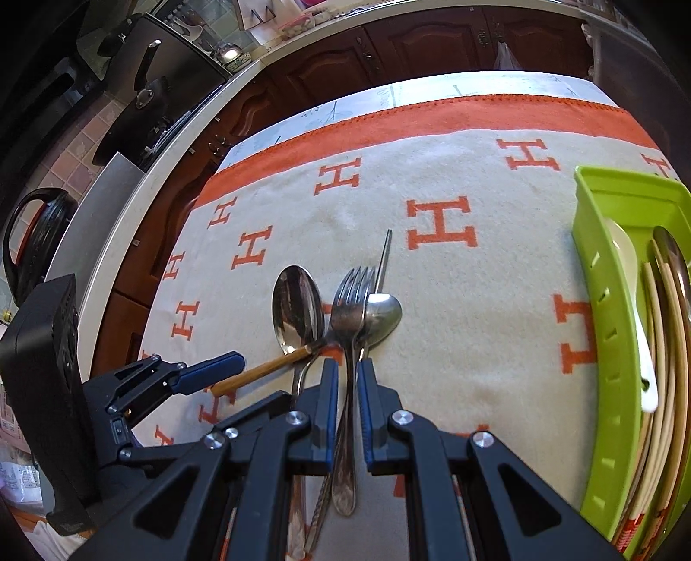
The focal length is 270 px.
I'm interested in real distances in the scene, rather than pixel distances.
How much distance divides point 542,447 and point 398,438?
8.9cm

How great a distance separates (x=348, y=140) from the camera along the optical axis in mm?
251

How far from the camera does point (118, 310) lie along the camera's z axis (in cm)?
31.7

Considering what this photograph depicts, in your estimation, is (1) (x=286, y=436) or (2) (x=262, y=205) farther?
(2) (x=262, y=205)

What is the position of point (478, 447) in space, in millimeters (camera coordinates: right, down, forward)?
(39, 44, 62)

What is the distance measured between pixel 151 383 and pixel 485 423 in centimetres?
19.4

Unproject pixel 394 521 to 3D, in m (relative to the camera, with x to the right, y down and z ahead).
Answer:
(0.026, 0.121, 0.103)

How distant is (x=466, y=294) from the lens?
0.458 feet

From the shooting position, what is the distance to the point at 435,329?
0.140 meters

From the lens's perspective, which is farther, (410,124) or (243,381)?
(410,124)

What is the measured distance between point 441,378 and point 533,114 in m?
0.266

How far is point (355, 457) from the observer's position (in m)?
0.128

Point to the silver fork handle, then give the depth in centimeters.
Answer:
[347, 433], 13.2 centimeters

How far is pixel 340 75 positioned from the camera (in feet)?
2.044

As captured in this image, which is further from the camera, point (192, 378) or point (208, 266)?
point (208, 266)

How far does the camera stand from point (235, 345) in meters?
0.202

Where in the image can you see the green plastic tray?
(605, 345)

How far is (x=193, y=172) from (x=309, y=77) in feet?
1.747

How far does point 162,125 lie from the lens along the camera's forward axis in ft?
1.646
